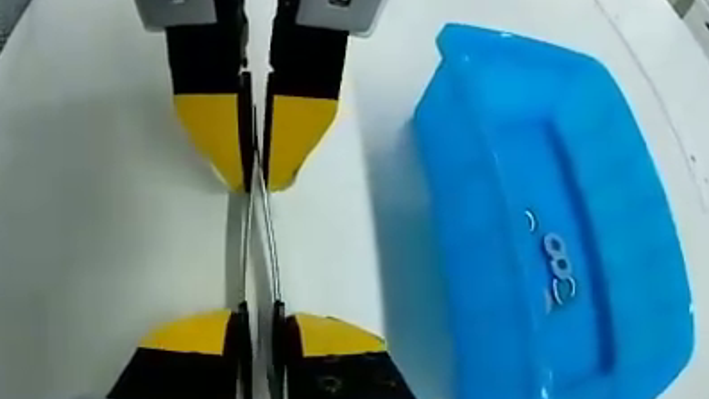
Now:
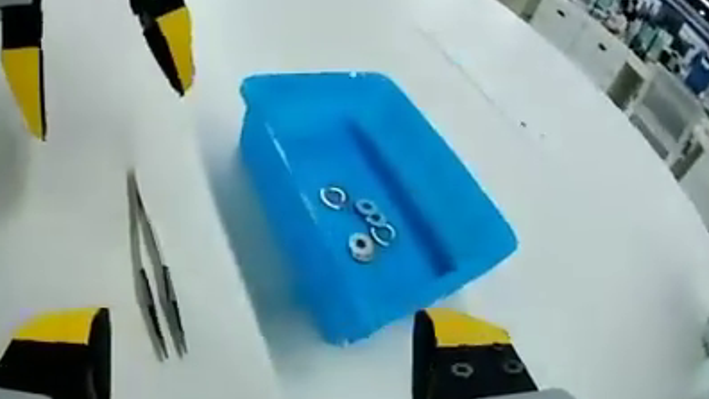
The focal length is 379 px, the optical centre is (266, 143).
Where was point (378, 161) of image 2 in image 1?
[572, 178]
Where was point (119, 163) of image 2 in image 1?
hidden
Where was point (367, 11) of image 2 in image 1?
out of view
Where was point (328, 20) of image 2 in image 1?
out of view
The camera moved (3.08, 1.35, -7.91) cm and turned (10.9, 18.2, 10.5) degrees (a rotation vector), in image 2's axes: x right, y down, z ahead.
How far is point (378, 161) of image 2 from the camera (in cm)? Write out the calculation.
Same point in image 1: (572, 178)
Lens distortion: too large to triangulate
Estimated depth: about 28.1 cm
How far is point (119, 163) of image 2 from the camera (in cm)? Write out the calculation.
Same point in image 1: hidden, so can't triangulate
Estimated depth: about 23.4 cm
